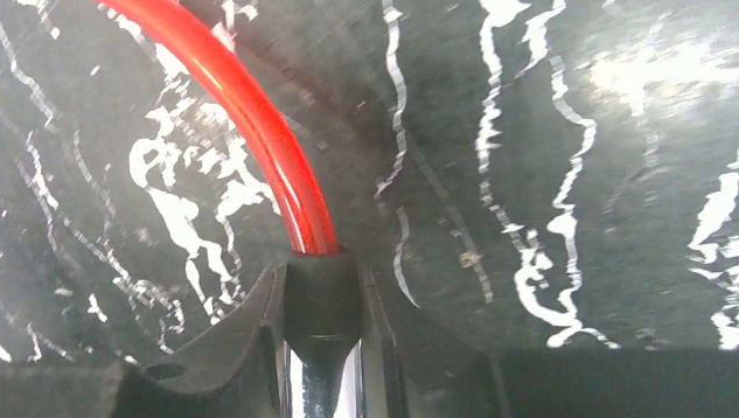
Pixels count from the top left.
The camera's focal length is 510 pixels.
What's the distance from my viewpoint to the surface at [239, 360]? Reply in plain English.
84 mm from the camera.
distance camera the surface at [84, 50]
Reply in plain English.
Roughly 169 mm.
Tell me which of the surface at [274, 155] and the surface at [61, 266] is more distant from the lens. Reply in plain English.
That's the surface at [61, 266].
